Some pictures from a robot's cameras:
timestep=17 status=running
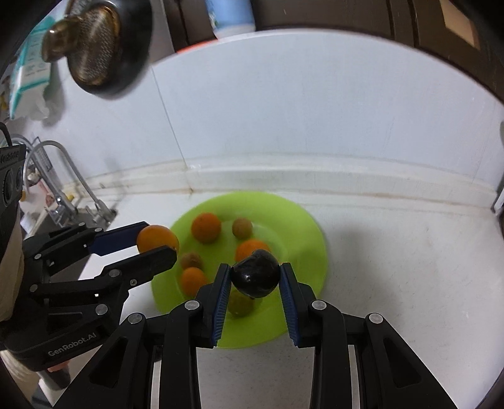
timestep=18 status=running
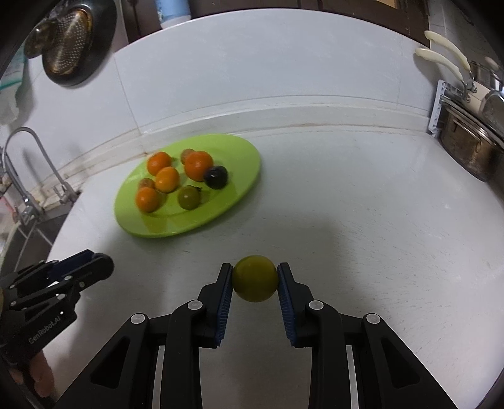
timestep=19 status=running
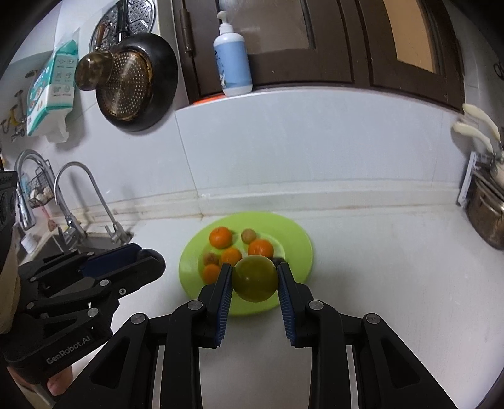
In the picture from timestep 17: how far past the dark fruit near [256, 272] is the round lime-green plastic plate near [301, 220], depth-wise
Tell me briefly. Depth difference is 13.7 cm.
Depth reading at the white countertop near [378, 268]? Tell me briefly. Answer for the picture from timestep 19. The depth is 25.6 cm.
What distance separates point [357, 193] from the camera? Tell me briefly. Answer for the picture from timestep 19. 36.7 cm from the camera.
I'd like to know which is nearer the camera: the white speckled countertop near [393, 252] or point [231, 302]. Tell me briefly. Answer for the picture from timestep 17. That would be point [231, 302].
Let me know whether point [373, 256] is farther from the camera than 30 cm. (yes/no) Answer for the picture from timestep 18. no
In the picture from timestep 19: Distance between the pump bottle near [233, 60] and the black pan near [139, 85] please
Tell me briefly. Around 17.9 cm, point to point.
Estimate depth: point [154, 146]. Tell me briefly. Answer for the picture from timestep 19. That's 37.0 cm.
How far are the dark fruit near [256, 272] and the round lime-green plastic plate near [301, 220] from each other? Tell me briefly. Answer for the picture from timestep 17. That's roughly 15.2 cm.
